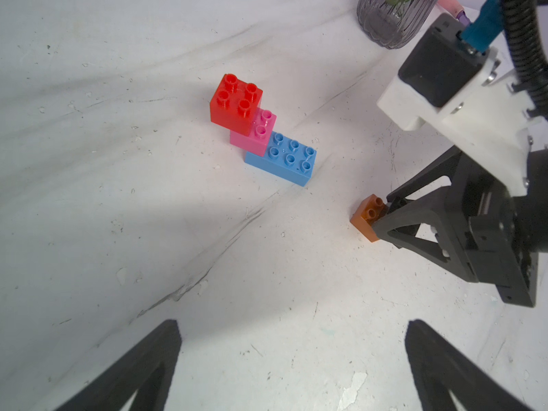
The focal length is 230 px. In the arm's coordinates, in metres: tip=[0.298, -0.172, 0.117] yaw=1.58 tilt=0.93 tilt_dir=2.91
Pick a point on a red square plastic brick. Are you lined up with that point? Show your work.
Red square plastic brick: pixel (236, 99)
Where the gripper would land if lowered straight down: (257, 324)
Gap right in the picture ≈ -0.037 m
Gap up in the picture ≈ 0.146 m
Picture right, in the arm's axes = (cos(yaw), sin(yaw)) = (cos(1.58), sin(1.58)) = (-0.009, 1.000)
Picture up, in the arm's axes = (-sin(yaw), cos(yaw)) = (-1.000, -0.009)
Move = gap right · picture right + gap up · picture up = -0.037 · (-0.009, 1.000) + 0.146 · (-1.000, -0.009) = (-0.146, -0.038) m
New position = tip + move = (0.298, -0.172) + (-0.146, -0.038) = (0.152, -0.210) m
Distance to move = √((-0.146)² + (-0.038)²) = 0.151 m
Lined up (within 0.02 m)? 0.151 ≥ 0.02, so no
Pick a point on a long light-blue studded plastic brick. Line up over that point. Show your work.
Long light-blue studded plastic brick: pixel (288, 159)
Where the gripper would land if lowered straight down: (257, 324)
Gap right in the picture ≈ 0.015 m
Gap up in the picture ≈ 0.131 m
Picture right, in the arm's axes = (cos(yaw), sin(yaw)) = (cos(1.58), sin(1.58)) = (-0.009, 1.000)
Picture up, in the arm's axes = (-sin(yaw), cos(yaw)) = (-1.000, -0.009)
Move = gap right · picture right + gap up · picture up = 0.015 · (-0.009, 1.000) + 0.131 · (-1.000, -0.009) = (-0.131, 0.014) m
New position = tip + move = (0.298, -0.172) + (-0.131, 0.014) = (0.167, -0.158) m
Distance to move = √((-0.131)² + 0.014²) = 0.132 m
Lined up before the move (within 0.02 m)? 0.132 ≥ 0.02, so no
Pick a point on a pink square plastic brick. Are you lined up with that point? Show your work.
Pink square plastic brick: pixel (254, 141)
Where the gripper would land if lowered straight down: (257, 324)
Gap right in the picture ≈ -0.019 m
Gap up in the picture ≈ 0.128 m
Picture right, in the arm's axes = (cos(yaw), sin(yaw)) = (cos(1.58), sin(1.58)) = (-0.009, 1.000)
Picture up, in the arm's axes = (-sin(yaw), cos(yaw)) = (-1.000, -0.009)
Move = gap right · picture right + gap up · picture up = -0.019 · (-0.009, 1.000) + 0.128 · (-1.000, -0.009) = (-0.128, -0.020) m
New position = tip + move = (0.298, -0.172) + (-0.128, -0.020) = (0.170, -0.192) m
Distance to move = √((-0.128)² + (-0.020)²) = 0.130 m
Lined up (within 0.02 m)? 0.130 ≥ 0.02, so no
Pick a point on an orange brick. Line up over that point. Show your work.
Orange brick: pixel (373, 209)
Where the gripper would land if lowered straight down: (257, 324)
Gap right in the picture ≈ 0.103 m
Gap up in the picture ≈ 0.095 m
Picture right, in the arm's axes = (cos(yaw), sin(yaw)) = (cos(1.58), sin(1.58)) = (-0.009, 1.000)
Picture up, in the arm's axes = (-sin(yaw), cos(yaw)) = (-1.000, -0.009)
Move = gap right · picture right + gap up · picture up = 0.103 · (-0.009, 1.000) + 0.095 · (-1.000, -0.009) = (-0.096, 0.102) m
New position = tip + move = (0.298, -0.172) + (-0.096, 0.102) = (0.202, -0.070) m
Distance to move = √((-0.096)² + 0.102²) = 0.140 m
Lined up before the move (within 0.02 m)? 0.140 ≥ 0.02, so no
